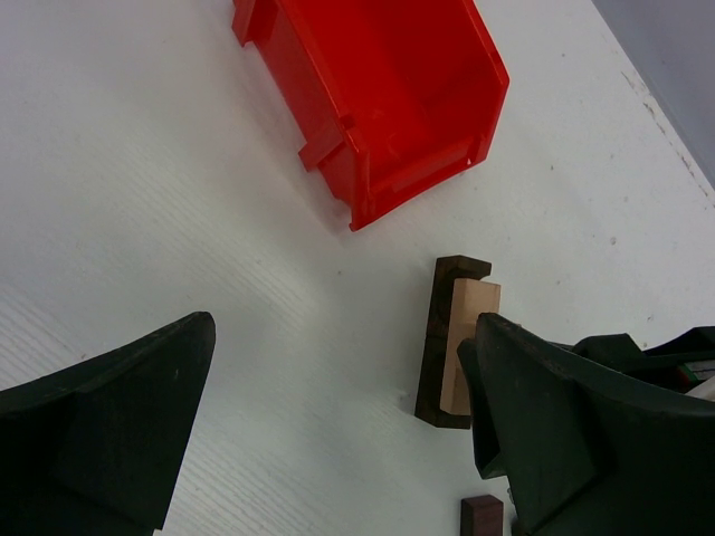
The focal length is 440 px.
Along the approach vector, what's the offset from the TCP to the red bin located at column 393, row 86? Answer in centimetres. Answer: 24 cm
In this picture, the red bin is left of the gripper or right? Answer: right
